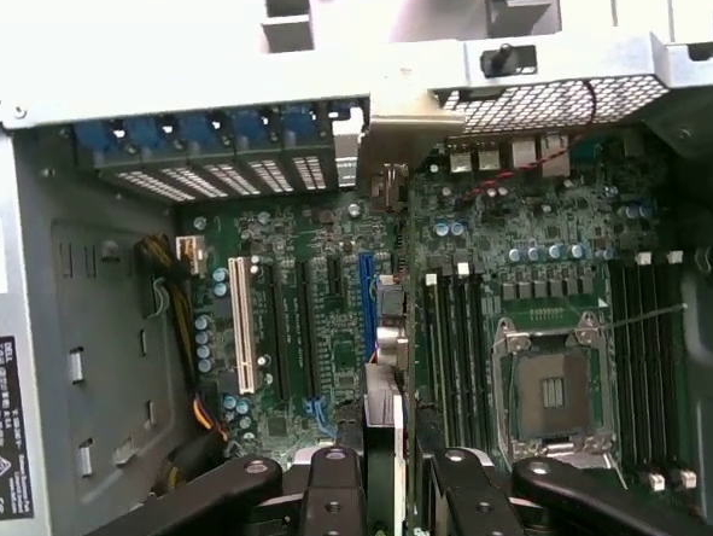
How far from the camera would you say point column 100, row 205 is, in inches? 8.6 inches.
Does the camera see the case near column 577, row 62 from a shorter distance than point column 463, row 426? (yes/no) Yes.
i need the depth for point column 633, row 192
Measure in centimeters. 31.0 centimeters.
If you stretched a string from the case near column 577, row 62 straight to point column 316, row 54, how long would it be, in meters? 0.089 meters.
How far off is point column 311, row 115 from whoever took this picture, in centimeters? 19.3 centimeters.
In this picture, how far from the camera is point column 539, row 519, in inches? 3.7 inches.
